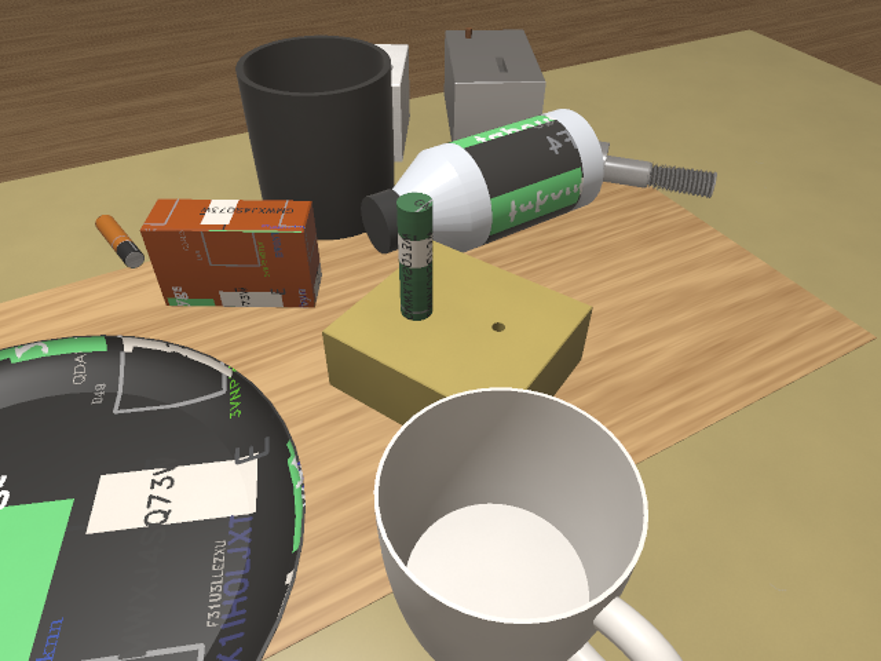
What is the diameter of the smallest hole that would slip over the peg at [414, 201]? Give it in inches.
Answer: 0.5
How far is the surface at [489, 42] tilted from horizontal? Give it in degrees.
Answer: 0
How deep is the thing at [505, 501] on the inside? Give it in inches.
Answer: 2.2
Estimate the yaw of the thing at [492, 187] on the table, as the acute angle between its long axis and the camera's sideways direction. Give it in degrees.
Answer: 33
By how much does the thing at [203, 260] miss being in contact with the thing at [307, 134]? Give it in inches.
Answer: 1.2
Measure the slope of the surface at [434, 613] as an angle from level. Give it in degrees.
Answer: 89
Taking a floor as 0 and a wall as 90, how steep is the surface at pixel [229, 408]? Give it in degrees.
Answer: 24
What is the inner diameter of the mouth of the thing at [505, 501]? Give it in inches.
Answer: 2.9
